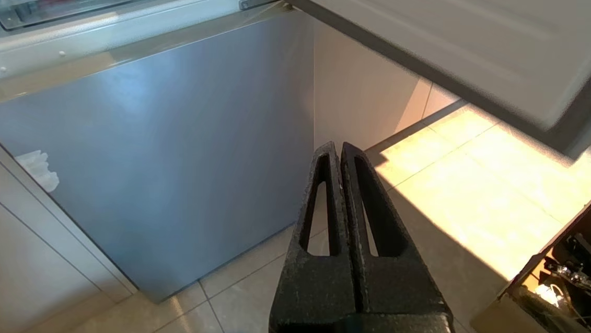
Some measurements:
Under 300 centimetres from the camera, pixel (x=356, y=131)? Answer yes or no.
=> yes
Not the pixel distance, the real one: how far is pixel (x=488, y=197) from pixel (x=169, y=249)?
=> Around 115.9 centimetres, point to point.
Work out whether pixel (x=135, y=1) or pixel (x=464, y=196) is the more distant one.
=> My answer is pixel (x=464, y=196).
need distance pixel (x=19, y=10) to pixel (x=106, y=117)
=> I'd say 19.8 centimetres.
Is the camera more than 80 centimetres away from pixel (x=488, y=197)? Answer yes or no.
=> yes
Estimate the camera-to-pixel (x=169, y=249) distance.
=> Estimated at 94.2 centimetres.
